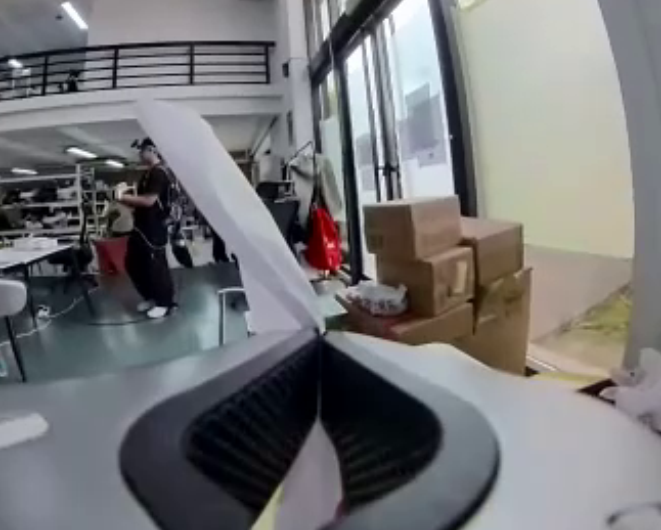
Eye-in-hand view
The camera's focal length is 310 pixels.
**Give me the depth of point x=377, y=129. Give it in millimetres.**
About 2193 mm.

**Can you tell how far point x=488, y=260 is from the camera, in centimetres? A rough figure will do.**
About 101 cm.

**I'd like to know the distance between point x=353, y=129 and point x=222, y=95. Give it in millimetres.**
About 2558 mm.

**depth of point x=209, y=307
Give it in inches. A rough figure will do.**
About 116 in.

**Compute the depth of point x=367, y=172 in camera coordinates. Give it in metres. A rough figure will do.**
About 2.60 m.

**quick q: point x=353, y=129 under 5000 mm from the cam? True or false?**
True.

